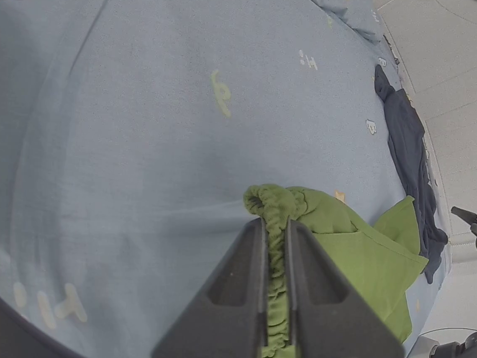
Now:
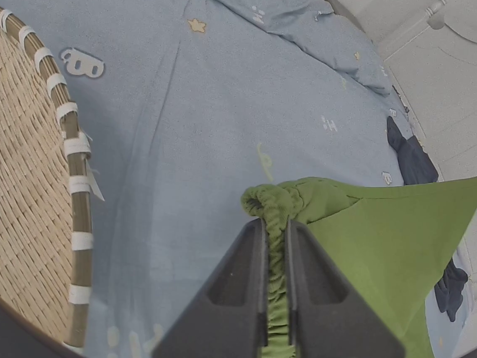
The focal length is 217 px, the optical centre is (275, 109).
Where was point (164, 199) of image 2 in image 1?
[82, 130]
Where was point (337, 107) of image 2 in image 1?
[319, 45]
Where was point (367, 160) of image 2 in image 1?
[350, 106]
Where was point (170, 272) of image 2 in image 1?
[85, 222]
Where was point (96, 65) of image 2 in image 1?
out of view
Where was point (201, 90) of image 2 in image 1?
[145, 7]
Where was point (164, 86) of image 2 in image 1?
[99, 1]
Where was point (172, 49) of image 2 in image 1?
out of view
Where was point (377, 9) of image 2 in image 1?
out of view
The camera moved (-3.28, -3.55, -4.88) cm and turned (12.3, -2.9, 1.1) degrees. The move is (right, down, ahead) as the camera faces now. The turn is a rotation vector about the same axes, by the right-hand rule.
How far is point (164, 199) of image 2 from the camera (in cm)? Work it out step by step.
Same point in image 1: (82, 130)
Lens distortion: too large to triangulate
Depth by eye ≈ 17.3 cm
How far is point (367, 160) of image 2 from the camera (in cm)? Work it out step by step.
Same point in image 1: (350, 106)
Lens distortion: too large to triangulate
Depth by eye ≈ 46.5 cm
